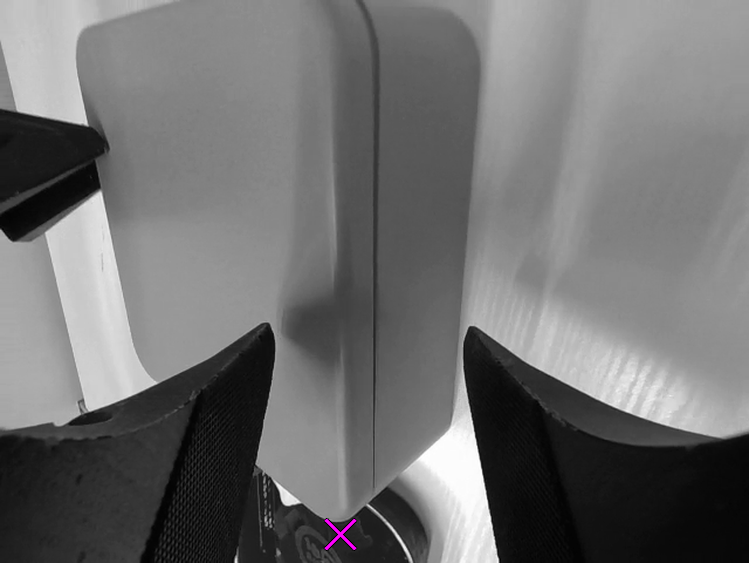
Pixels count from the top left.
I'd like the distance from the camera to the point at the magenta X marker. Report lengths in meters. 0.291 m.
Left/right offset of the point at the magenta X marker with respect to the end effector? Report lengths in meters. 0.020 m to the left.
